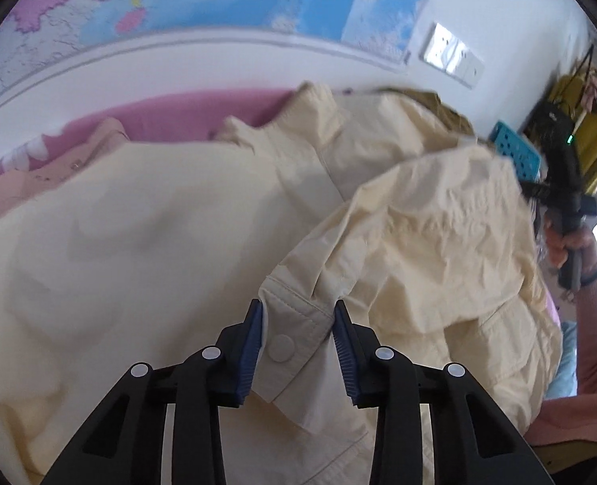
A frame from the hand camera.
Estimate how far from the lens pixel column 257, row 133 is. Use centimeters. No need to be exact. Somewhere near 27 centimeters.
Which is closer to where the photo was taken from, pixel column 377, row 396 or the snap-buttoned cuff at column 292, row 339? pixel column 377, row 396
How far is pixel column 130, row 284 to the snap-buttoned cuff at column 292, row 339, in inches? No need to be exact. About 4 inches apart.
